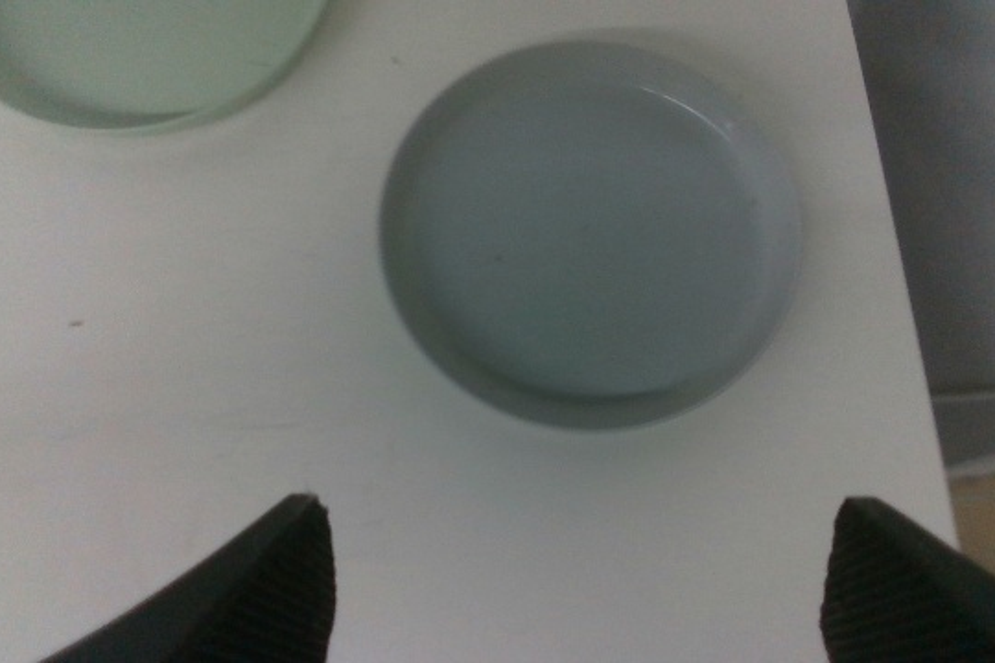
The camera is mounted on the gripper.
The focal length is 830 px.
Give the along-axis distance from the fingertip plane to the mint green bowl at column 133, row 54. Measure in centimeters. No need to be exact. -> 33 centimeters.
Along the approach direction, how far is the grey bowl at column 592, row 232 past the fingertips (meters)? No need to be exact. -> 0.28 meters.
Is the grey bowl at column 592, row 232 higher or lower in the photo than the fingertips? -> Higher.
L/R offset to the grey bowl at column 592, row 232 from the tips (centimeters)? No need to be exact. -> 2 centimeters right.
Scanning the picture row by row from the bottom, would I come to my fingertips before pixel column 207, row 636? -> No.
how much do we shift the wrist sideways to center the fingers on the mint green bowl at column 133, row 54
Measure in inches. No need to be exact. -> 8 inches left.
